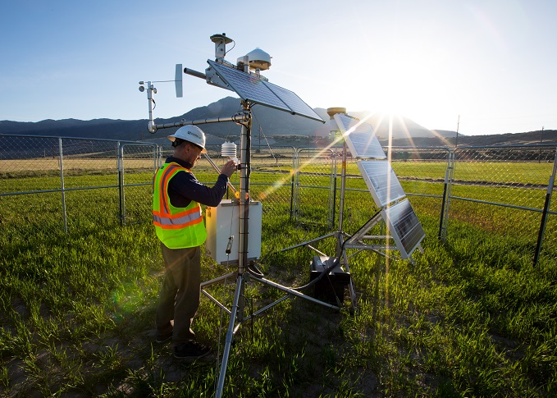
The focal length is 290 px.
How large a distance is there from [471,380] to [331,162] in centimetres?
659

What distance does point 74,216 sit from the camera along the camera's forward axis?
8.88 metres

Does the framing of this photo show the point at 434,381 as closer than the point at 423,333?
Yes

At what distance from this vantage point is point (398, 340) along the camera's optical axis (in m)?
3.45

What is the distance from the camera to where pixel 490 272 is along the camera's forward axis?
4962 mm

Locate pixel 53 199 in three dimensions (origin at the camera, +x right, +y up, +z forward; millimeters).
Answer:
(-9964, 5, 13038)

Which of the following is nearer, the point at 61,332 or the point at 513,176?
the point at 61,332

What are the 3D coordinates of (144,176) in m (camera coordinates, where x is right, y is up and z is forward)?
(-10.41, 1.80, 22.87)

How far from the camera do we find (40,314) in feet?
12.5

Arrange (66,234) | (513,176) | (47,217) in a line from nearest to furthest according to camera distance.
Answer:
(66,234) → (47,217) → (513,176)

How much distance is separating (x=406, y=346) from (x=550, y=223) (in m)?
8.60

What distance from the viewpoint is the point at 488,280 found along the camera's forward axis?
4693mm

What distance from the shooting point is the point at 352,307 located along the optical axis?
12.8ft

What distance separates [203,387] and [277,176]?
2061 cm

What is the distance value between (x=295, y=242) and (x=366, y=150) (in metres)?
3.08

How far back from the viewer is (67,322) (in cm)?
364

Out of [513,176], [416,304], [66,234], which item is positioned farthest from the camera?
[513,176]

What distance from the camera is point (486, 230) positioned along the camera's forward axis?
311 inches

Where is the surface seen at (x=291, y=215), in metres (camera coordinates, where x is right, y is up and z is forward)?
(0.40, -0.49, 8.91)

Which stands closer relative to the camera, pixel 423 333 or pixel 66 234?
pixel 423 333

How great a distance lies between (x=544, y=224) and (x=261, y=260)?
205 inches

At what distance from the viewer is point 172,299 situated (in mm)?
3281

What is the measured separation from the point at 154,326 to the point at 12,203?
1199cm
